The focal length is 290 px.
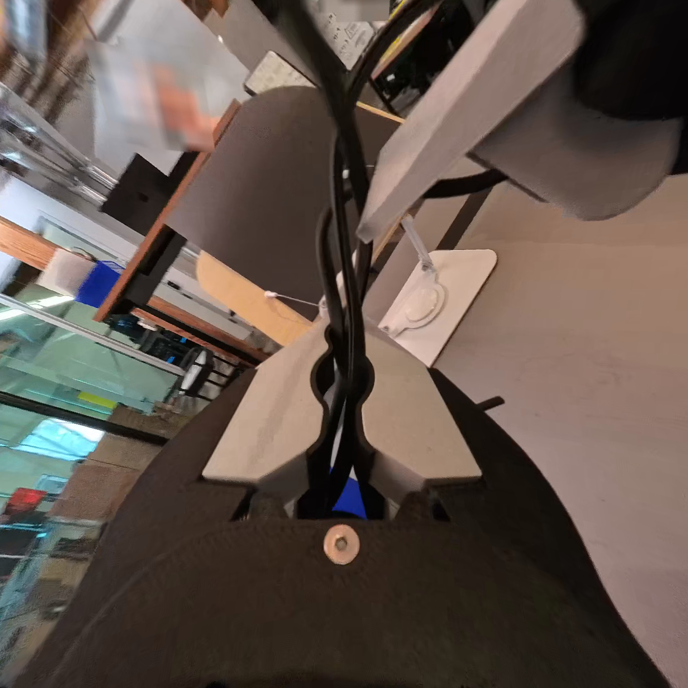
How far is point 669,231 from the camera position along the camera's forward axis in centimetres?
27.5

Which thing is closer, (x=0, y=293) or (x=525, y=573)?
(x=525, y=573)

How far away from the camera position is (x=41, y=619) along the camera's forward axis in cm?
325.7

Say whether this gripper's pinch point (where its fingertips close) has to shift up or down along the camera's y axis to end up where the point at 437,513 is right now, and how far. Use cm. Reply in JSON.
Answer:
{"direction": "down", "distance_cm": 5.0}

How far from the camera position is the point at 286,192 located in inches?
16.32

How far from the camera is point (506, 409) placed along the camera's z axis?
31.2 cm

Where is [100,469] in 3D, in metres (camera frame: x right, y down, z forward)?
(-2.130, 1.100, 2.529)

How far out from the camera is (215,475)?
0.064m

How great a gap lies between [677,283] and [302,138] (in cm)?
46.2

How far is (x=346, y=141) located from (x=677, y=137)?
7.9 centimetres

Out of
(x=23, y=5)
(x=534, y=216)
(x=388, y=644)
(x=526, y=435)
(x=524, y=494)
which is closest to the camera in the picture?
(x=388, y=644)

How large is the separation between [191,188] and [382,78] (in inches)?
110.72

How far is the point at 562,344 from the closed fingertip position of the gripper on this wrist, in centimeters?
27.0

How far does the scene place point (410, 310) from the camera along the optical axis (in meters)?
0.496

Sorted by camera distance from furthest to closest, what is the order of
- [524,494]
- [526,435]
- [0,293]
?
[0,293], [526,435], [524,494]

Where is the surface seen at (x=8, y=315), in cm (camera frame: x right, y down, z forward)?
(-388.4, -33.4, 334.5)

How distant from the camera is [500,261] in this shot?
413 millimetres

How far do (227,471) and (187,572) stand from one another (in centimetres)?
2.0

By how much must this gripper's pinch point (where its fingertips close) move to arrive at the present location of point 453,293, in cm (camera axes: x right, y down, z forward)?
(17.0, -6.3, 29.5)

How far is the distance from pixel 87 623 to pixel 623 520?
30.9cm

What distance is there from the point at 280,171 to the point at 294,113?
9.6 cm

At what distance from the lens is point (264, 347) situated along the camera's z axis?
3.296 meters

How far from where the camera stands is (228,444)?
71mm

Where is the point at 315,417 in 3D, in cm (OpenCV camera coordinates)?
(-0.8, 2.0, 7.8)

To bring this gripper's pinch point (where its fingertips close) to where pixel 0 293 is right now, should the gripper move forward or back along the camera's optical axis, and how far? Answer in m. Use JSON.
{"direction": "forward", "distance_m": 2.714}

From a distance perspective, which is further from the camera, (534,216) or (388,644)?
(534,216)

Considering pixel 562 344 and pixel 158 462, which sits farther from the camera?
pixel 562 344
